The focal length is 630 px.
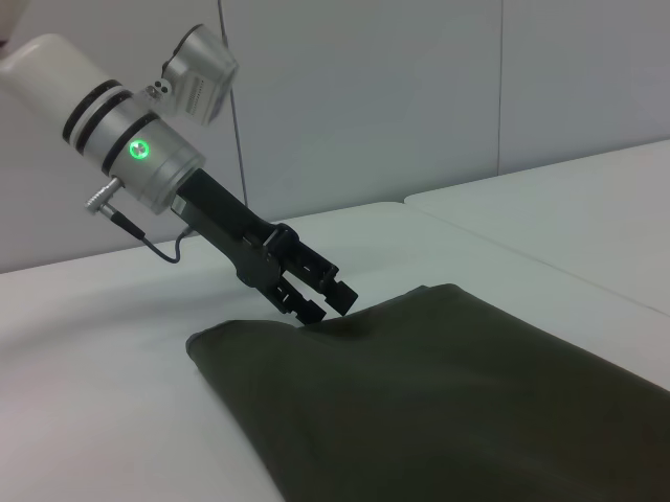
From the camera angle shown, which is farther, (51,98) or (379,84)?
(379,84)

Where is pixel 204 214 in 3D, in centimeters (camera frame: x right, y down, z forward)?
(-10.3, -2.9, 48.1)

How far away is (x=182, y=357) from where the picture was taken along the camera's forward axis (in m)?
0.492

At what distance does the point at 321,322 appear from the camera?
20.40 inches

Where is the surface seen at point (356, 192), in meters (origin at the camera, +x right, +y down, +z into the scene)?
(0.021, -0.081, 0.858)

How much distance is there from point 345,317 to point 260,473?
18.3cm

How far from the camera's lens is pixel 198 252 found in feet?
2.357

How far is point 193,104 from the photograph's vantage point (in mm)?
516

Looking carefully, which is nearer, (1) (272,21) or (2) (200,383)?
(2) (200,383)

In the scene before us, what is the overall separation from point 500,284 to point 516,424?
22.1 centimetres

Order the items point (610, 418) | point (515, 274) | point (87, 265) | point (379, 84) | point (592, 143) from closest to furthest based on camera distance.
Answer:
point (610, 418), point (515, 274), point (87, 265), point (379, 84), point (592, 143)

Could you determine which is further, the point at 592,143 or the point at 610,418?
the point at 592,143

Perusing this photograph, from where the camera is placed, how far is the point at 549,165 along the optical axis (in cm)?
97.8

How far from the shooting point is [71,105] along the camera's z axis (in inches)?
17.78

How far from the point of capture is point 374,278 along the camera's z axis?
0.611 metres

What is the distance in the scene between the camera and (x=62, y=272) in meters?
0.682

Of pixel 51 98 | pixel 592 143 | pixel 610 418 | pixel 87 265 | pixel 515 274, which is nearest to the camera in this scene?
pixel 610 418

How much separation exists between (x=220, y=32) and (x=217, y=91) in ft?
0.807

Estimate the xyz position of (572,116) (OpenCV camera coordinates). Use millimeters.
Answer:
(352, -208, 975)

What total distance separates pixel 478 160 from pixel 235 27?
15.77 inches

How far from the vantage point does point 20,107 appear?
65.3 cm

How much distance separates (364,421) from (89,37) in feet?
1.683

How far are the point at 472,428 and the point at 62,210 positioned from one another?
0.531 meters
